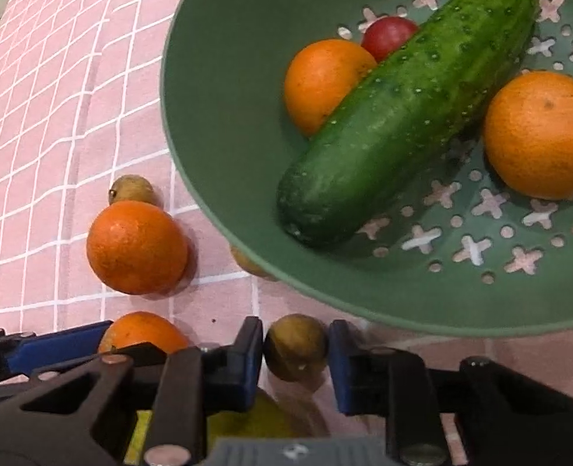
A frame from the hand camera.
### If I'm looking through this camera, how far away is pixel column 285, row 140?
16.9cm

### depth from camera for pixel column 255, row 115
16.0cm

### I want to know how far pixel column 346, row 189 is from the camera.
12.5cm

